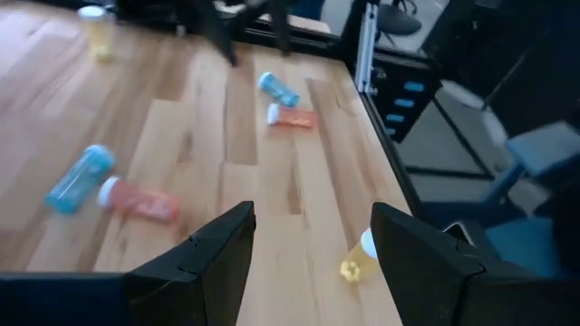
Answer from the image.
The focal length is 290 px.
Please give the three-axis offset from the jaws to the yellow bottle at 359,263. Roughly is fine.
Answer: Right by 2 in, down by 5 in, forward by 5 in
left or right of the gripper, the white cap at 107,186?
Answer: Left
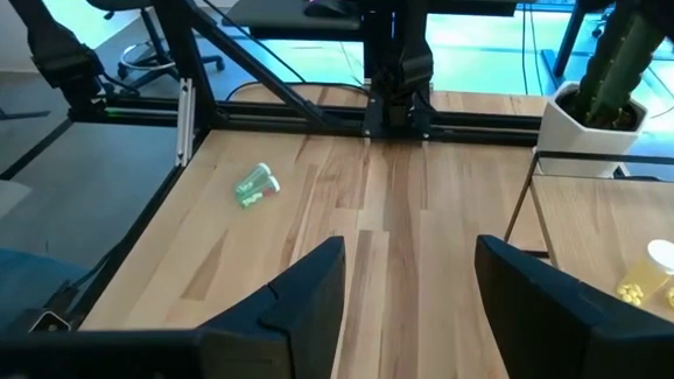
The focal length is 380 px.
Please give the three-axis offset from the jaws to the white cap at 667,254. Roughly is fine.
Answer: Right by 8 in, down by 4 in, forward by 6 in
